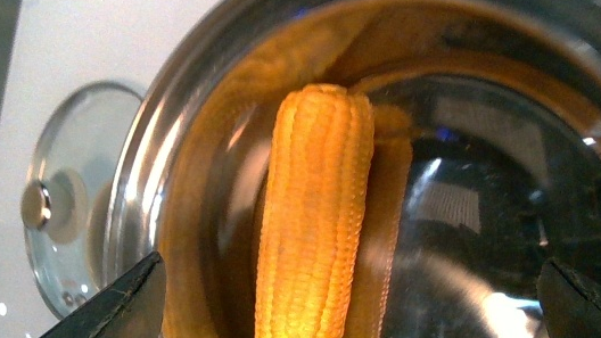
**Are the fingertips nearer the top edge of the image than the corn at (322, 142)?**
nope

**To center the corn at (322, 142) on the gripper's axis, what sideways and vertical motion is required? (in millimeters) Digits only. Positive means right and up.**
-5, -22

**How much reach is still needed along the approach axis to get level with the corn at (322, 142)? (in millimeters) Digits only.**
108

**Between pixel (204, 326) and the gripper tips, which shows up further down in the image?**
pixel (204, 326)

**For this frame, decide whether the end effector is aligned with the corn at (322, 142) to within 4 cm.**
yep

